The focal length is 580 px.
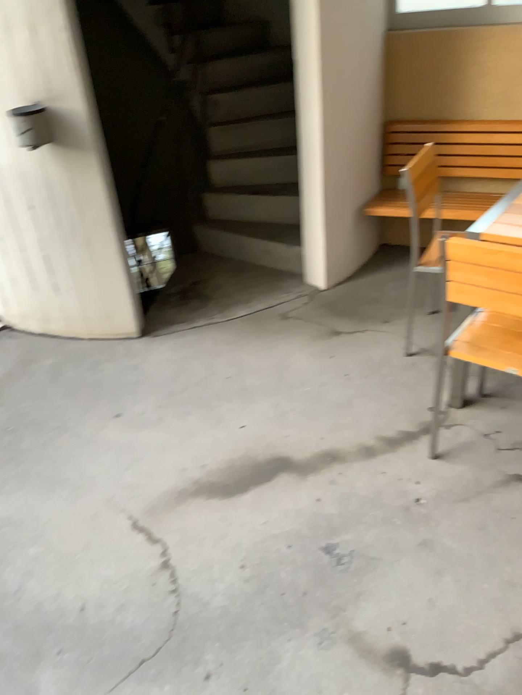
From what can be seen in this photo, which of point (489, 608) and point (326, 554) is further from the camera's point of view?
point (326, 554)

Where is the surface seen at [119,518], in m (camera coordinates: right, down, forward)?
(-0.47, 0.60, 1.95)

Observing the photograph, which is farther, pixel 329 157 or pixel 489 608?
pixel 329 157

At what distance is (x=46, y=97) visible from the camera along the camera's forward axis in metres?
2.45

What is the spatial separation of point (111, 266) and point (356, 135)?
1556 millimetres

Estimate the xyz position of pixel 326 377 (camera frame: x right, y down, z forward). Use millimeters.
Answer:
(298, 168, 2600)

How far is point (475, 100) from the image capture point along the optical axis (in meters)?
3.19

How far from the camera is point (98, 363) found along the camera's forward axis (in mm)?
2840

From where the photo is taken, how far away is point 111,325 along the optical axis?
2990 mm

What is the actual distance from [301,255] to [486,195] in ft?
3.54

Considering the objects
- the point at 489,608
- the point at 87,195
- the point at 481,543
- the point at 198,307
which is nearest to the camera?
the point at 489,608

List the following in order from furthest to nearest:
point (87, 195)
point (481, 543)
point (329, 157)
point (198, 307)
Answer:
point (198, 307) > point (329, 157) > point (87, 195) > point (481, 543)

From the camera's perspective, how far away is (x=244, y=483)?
2.07 meters

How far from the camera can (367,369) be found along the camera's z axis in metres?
2.63

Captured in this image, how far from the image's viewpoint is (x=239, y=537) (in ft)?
6.07

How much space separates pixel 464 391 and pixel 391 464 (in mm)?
538

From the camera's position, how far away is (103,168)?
2.64 metres

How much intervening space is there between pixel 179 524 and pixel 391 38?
2.84 meters

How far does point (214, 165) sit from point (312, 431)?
237cm

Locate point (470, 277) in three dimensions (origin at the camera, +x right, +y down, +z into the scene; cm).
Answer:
(60, -18, 165)

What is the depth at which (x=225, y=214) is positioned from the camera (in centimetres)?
399

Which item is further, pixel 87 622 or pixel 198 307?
pixel 198 307

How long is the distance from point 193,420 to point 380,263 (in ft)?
6.03
